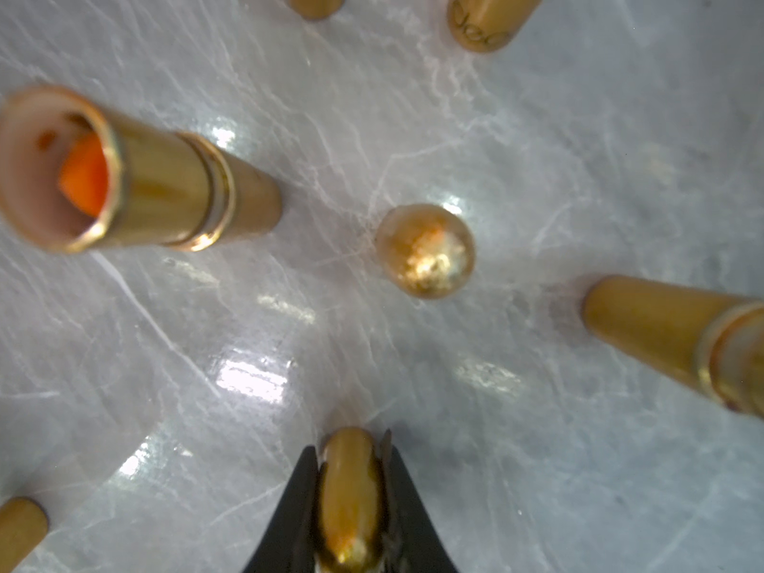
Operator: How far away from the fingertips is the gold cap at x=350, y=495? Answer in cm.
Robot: about 1.7 cm
